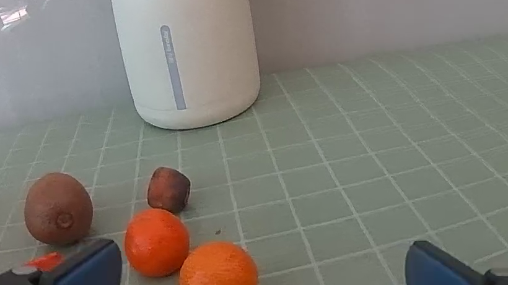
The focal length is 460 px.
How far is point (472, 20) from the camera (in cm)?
54.3
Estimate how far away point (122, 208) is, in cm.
32.2
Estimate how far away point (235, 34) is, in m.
0.40
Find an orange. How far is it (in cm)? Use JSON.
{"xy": [218, 276], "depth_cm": 20.8}
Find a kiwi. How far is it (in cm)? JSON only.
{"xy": [57, 203], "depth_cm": 26.7}
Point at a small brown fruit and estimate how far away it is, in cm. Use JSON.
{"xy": [167, 187], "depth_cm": 29.5}
